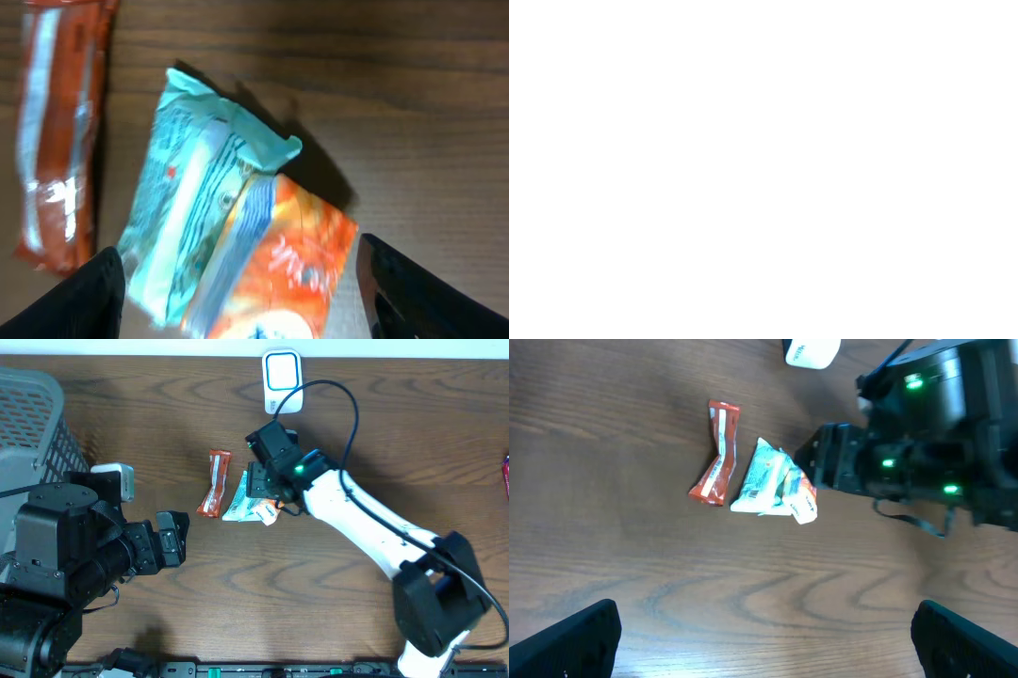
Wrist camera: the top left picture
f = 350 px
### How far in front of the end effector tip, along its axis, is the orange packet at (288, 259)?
Around 0.032m.

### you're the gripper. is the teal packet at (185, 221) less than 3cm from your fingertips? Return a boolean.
False

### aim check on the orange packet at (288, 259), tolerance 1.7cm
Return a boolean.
False

